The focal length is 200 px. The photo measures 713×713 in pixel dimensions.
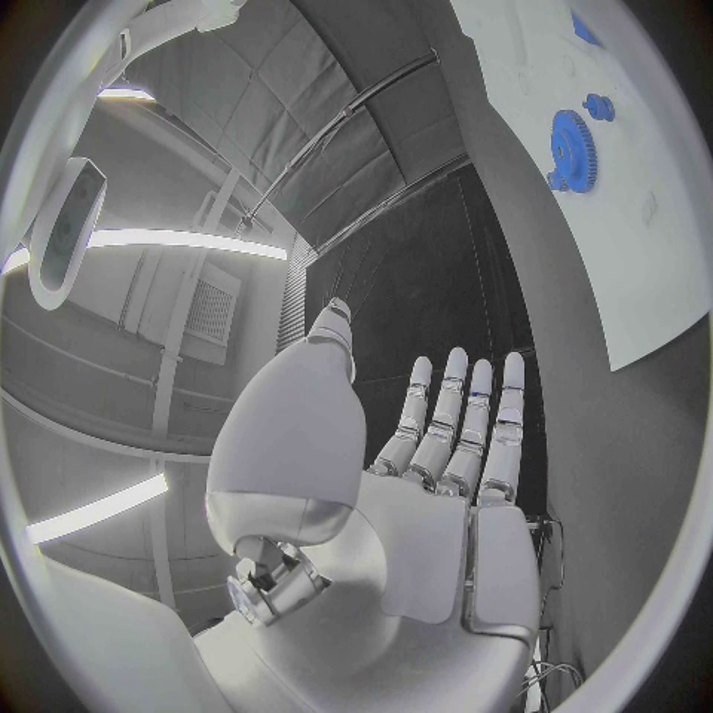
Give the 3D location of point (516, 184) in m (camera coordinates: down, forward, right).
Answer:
(-0.256, 0.258, 0.287)

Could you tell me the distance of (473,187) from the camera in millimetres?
758

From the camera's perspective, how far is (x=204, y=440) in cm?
159.5

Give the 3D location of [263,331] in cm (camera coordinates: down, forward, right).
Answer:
(-25.8, 237.8, -121.0)

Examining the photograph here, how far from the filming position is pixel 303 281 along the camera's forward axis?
1503mm

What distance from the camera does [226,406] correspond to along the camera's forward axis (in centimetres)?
186.4

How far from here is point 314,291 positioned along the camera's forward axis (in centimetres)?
133.1

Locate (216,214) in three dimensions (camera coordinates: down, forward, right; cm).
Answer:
(-145.4, 195.7, -183.1)

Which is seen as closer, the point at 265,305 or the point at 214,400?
the point at 214,400

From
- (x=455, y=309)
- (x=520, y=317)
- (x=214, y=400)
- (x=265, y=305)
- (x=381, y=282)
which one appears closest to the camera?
(x=520, y=317)

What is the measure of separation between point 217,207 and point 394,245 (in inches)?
98.16

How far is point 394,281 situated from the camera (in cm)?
96.6

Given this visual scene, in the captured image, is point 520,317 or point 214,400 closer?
point 520,317

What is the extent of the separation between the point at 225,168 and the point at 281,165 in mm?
2183

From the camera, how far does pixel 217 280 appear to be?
2.011 m

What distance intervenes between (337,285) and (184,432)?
1.849 meters

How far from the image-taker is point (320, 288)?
1299 mm

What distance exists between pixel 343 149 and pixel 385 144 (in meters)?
0.241

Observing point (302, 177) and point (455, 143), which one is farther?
point (302, 177)

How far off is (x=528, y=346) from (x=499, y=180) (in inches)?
19.31

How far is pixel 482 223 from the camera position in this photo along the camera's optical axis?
0.726 meters

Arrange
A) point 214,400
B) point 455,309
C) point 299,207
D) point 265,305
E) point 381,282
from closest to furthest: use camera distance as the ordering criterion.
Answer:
point 455,309, point 381,282, point 299,207, point 214,400, point 265,305

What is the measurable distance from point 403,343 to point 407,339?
26mm
